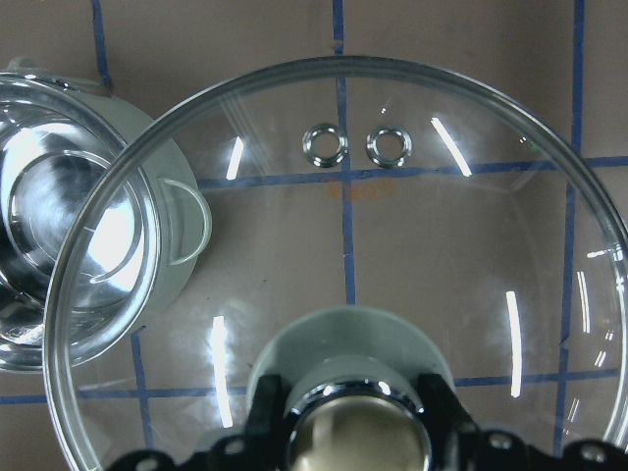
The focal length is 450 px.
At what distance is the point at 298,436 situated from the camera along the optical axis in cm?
12.5

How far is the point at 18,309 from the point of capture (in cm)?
43.9

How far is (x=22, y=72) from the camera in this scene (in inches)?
13.88

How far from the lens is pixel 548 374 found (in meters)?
0.50

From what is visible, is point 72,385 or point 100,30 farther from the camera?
point 100,30

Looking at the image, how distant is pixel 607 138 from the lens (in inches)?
18.20

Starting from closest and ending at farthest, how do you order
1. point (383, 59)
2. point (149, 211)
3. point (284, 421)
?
point (284, 421)
point (383, 59)
point (149, 211)

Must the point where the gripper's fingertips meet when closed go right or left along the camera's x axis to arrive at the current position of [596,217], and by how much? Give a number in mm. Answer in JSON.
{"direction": "right", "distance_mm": 100}

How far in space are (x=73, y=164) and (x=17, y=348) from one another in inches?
6.89

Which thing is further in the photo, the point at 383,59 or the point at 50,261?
the point at 50,261

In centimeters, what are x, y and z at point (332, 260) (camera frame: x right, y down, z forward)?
(1.3, 3.0, 48.9)

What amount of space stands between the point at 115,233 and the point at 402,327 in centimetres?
37.3

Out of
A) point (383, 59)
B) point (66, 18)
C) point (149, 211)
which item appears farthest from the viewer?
point (66, 18)

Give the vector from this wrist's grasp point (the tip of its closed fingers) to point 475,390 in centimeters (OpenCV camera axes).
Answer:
(16.3, 11.7, 34.9)

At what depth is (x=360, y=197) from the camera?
0.48 meters

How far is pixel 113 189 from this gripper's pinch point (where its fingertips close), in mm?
122

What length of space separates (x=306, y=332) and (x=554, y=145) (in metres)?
0.12

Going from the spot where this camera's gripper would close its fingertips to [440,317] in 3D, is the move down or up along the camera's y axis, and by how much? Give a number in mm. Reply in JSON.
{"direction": "down", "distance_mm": 33}

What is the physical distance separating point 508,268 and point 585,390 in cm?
16.8

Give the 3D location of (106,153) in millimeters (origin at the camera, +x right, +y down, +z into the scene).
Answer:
(-200, -74, 423)

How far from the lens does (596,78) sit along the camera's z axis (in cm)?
45.3

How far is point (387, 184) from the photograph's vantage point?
0.47 meters

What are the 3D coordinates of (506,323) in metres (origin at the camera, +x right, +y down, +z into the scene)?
(0.204, 0.099, 0.495)

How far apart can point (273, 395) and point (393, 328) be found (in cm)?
4.5

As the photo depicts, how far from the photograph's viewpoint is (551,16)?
1.455ft

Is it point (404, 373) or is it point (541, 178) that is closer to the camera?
point (404, 373)

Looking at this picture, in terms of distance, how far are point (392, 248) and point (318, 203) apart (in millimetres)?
93
